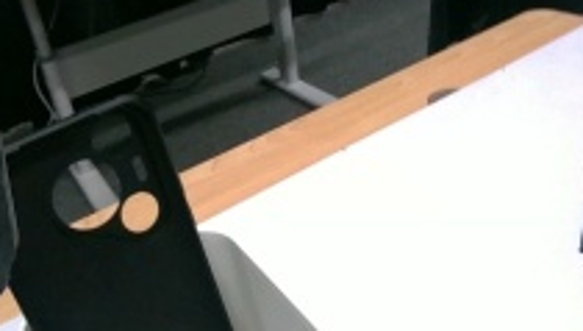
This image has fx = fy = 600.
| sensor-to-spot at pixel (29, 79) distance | 198.6 cm |
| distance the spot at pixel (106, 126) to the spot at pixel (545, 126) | 38.1 cm |
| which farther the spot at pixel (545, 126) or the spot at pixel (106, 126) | The spot at pixel (545, 126) |
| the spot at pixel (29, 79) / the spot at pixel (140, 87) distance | 40.0 cm |
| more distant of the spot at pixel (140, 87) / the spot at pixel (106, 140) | The spot at pixel (140, 87) |
